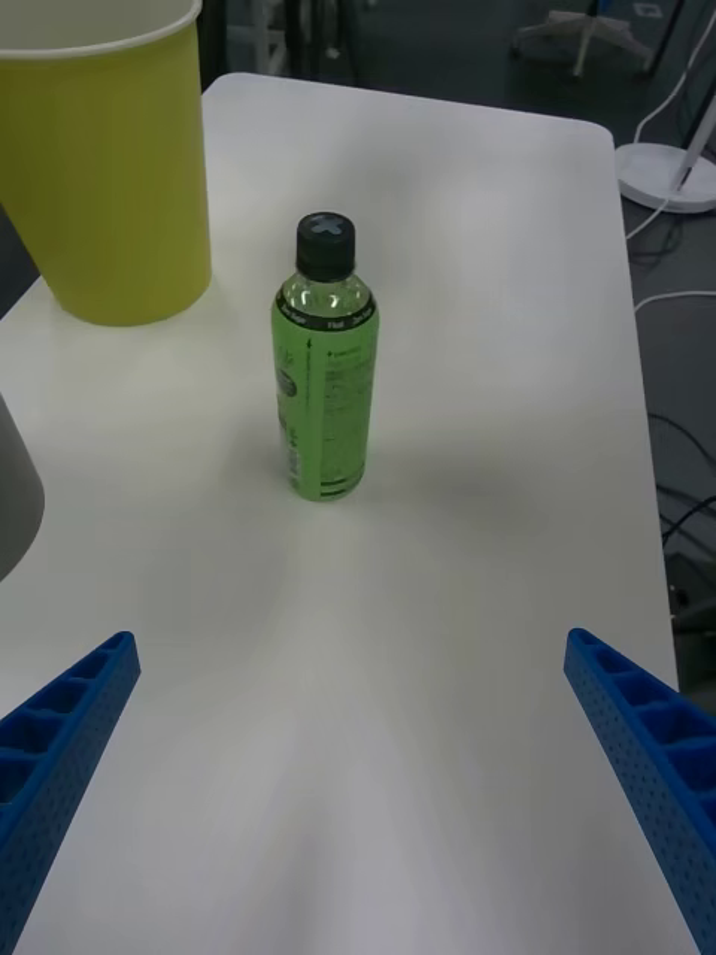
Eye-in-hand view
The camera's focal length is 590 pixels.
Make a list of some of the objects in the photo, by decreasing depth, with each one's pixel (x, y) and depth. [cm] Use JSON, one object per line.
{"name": "office chair", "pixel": [591, 24], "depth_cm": 305.0}
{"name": "black cable", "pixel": [685, 109], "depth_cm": 279.0}
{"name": "white round lamp base", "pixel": [646, 172], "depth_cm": 238.1}
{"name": "black cable", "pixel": [673, 235], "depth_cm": 223.1}
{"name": "black cable", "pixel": [294, 44], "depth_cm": 161.9}
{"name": "black cable", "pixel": [676, 494], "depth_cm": 150.9}
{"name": "yellow bucket", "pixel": [103, 178], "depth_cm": 43.3}
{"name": "green bottle", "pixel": [325, 321], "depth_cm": 31.4}

